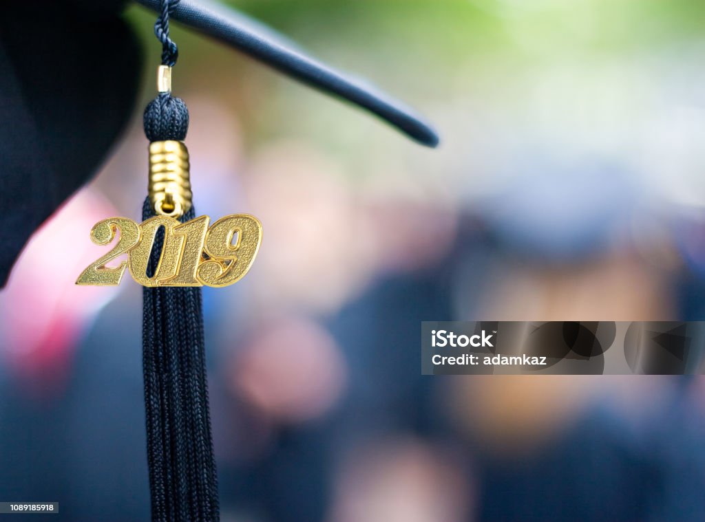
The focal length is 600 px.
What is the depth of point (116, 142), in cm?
15.2
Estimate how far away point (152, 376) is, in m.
0.114
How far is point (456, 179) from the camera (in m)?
0.151
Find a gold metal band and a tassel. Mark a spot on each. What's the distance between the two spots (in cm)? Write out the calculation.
Gold metal band: at (169, 178), depth: about 10.9 cm
Tassel: at (174, 371), depth: about 11.3 cm
Difference across the image: about 3.6 cm
Depth difference = 11.3 - 10.9 = 0.4 cm
Straight-line distance = sqrt(difference across the image^2 + depth difference^2) = sqrt(3.6^2 + 0.4^2) = 3.6 cm
